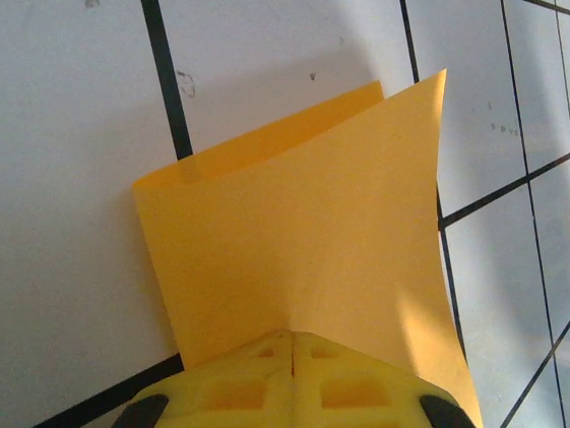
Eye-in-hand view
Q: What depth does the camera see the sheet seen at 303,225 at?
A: 9.7 cm
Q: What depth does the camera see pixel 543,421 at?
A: 21.4 cm
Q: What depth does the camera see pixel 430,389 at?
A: 6.7 cm
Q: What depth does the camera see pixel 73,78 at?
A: 7.1 cm
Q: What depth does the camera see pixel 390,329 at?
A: 12.3 cm
